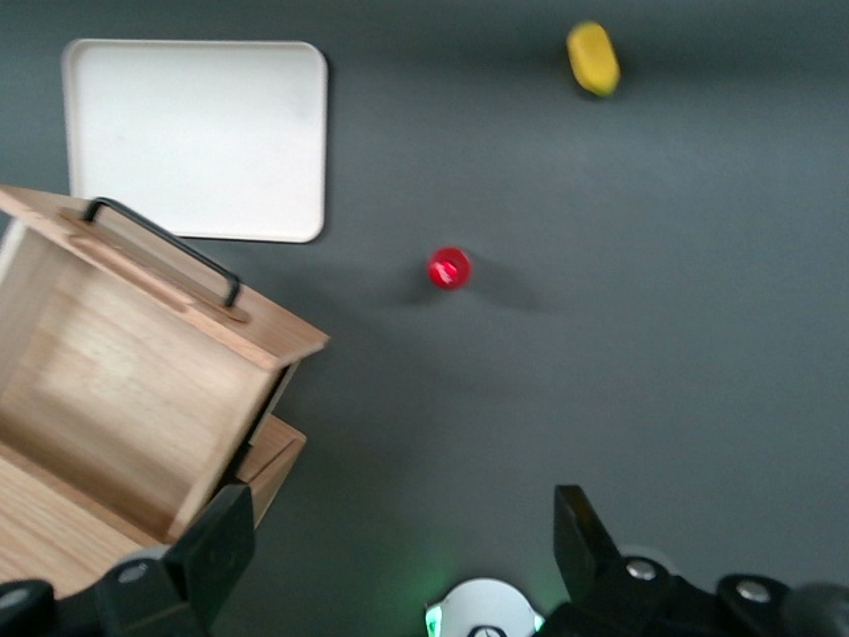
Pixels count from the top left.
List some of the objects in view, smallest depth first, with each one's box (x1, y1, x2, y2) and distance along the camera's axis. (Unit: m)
- wooden drawer box: [0, 186, 326, 595]; 0.484 m
- red round object: [427, 247, 472, 289]; 0.568 m
- yellow block: [566, 21, 620, 97]; 0.608 m
- white rectangular tray: [62, 40, 328, 243]; 0.713 m

